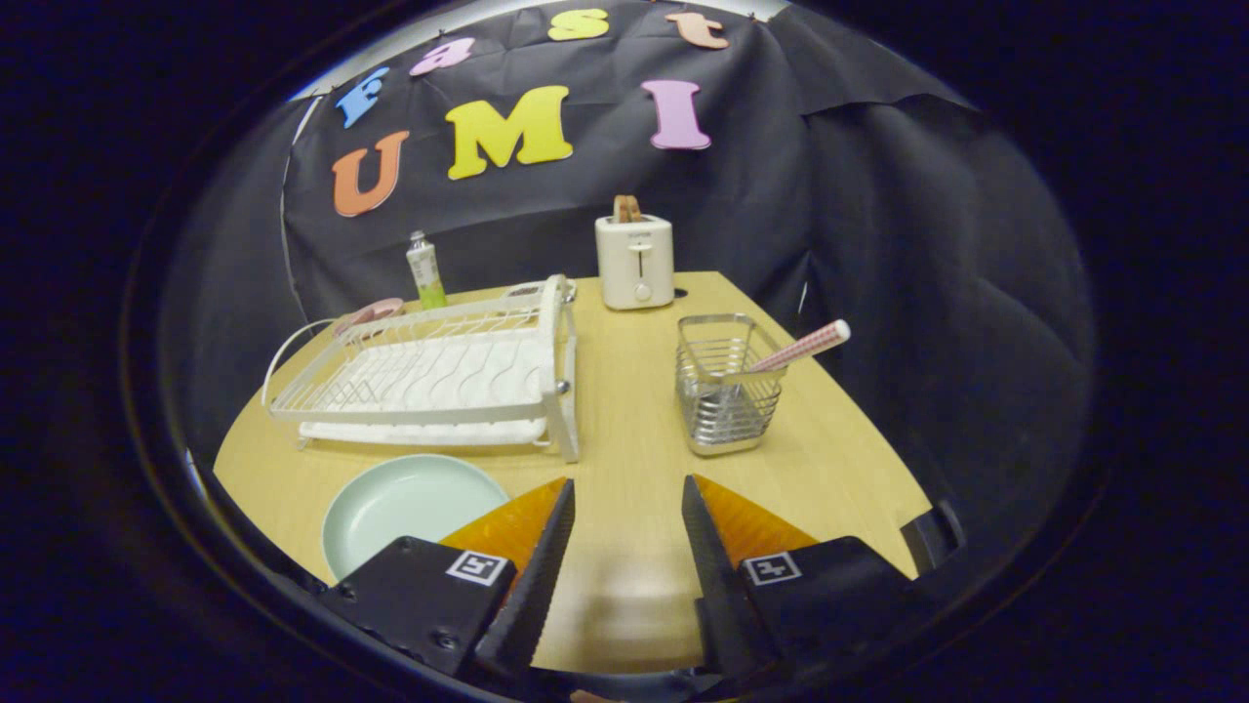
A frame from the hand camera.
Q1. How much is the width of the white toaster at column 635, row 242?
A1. about 120 mm

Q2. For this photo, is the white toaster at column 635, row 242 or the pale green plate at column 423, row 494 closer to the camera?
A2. the pale green plate

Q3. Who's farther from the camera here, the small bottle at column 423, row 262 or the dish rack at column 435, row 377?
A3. the small bottle

